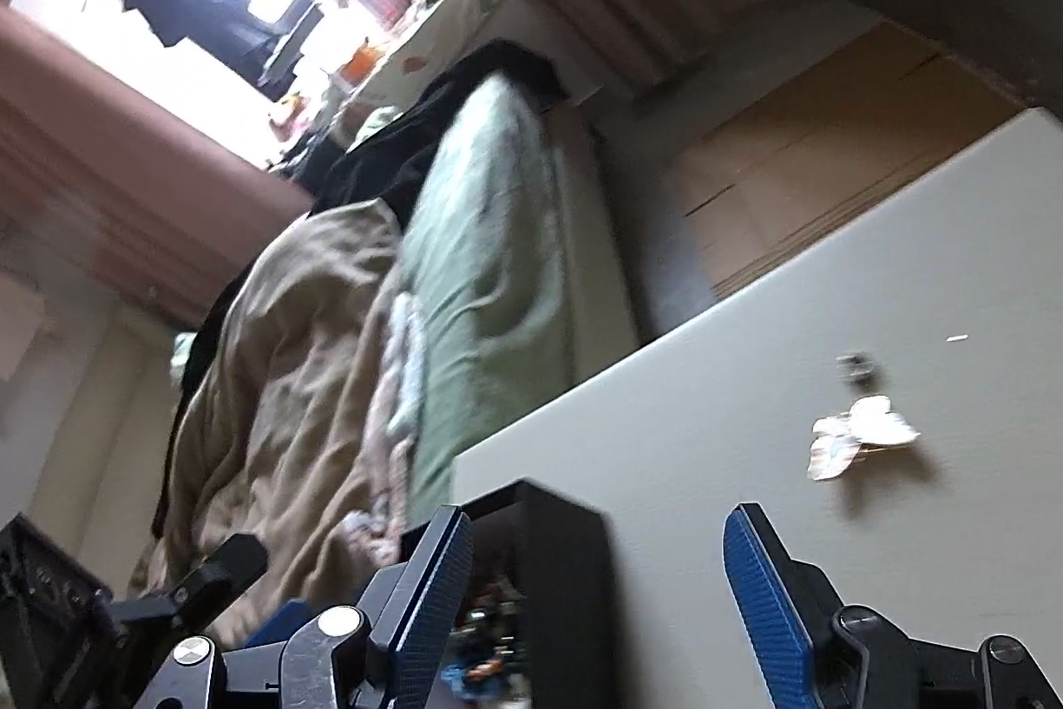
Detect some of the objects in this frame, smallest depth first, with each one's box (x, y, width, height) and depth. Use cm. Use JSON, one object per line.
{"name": "butterfly hair clip", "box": [809, 395, 111, 86], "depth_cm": 18.8}
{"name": "beige blanket", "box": [147, 201, 263, 446], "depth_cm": 50.4}

